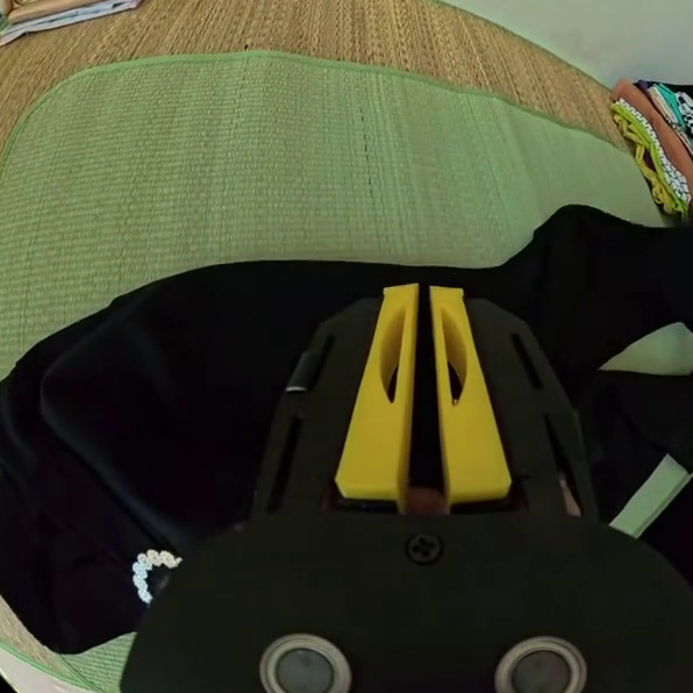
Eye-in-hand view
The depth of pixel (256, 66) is 35.9 centimeters.
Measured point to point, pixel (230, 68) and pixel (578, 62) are 106.3 centimeters apart.
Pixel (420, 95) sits 41.3 centimeters from the camera.
